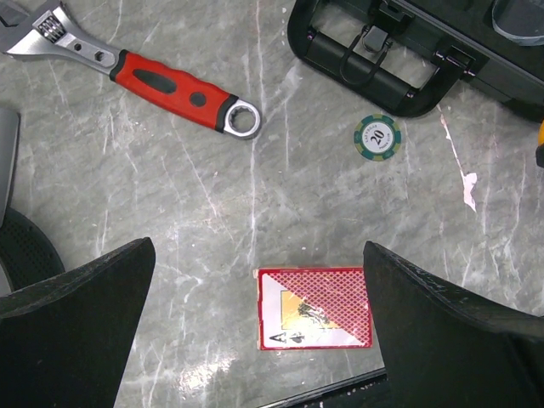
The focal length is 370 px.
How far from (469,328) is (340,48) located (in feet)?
0.896

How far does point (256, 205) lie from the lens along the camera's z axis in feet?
1.040

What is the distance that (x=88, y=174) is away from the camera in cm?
32.1

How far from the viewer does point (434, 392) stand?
0.084 m

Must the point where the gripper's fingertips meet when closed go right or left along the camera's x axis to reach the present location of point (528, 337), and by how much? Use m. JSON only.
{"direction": "right", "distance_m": 0.045}

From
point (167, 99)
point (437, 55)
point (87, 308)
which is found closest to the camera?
point (87, 308)

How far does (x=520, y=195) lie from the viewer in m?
0.312

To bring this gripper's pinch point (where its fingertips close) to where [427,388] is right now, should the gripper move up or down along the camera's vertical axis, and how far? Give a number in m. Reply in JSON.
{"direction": "down", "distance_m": 0.026}

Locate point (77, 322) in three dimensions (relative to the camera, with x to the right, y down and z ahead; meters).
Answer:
(-0.049, 0.030, 0.092)

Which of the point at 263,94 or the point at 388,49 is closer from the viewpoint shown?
the point at 388,49

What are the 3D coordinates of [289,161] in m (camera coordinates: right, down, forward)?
(0.015, -0.037, 0.318)

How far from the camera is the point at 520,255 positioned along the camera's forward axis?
1.018 ft

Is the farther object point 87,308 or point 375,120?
point 375,120

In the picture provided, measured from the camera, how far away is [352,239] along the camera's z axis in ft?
1.031

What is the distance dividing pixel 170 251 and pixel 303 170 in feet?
0.443

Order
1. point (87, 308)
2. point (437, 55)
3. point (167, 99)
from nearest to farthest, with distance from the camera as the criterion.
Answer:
point (87, 308), point (437, 55), point (167, 99)

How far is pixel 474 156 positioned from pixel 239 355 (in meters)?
0.265

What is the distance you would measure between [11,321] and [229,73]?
28.8 centimetres

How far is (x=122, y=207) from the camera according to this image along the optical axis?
12.59 inches

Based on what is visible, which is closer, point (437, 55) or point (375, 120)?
point (437, 55)

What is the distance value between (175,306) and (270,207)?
118mm

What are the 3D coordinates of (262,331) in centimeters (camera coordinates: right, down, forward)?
(-0.8, 10.2, 29.2)

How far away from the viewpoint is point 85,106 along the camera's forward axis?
0.324 meters

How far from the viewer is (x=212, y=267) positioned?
0.316 m

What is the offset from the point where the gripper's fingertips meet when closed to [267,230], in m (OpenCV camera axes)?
(0.002, 0.005, 0.167)

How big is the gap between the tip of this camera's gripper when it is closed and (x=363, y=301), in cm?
17.3

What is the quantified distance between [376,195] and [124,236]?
222 millimetres
